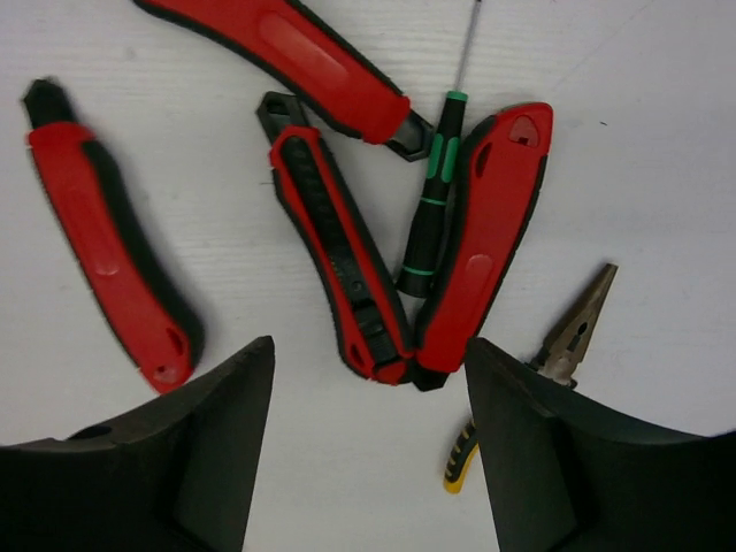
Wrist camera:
[request] How much distance separates the camera from point column 544, row 235?
[reply] 23.4 centimetres
[request] Tell me the depth offset from point column 286, row 168 to point column 552, row 311.
[reply] 4.4 centimetres
[request] What distance is point column 458, row 236 from the camera at?
[reply] 21.6 centimetres
[request] Point column 240, row 17 and point column 566, row 292: which is further from the camera?
[reply] point column 566, row 292
[request] Does the gap between the lens and point column 430, row 254 exceed 40 centimetres? (yes/no)
[reply] no
